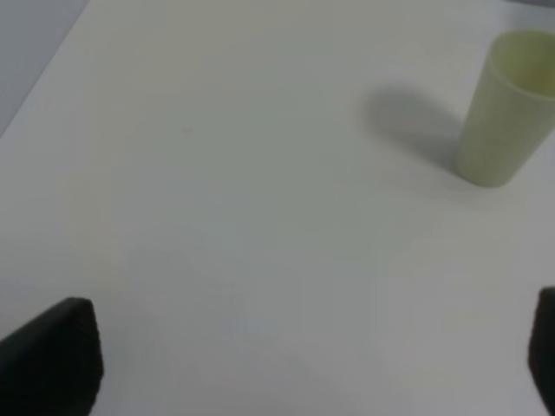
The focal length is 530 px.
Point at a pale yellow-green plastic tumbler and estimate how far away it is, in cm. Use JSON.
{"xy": [503, 113], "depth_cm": 38.3}
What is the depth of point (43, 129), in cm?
48.6
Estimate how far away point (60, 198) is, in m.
0.43
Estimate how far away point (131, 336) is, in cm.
35.7
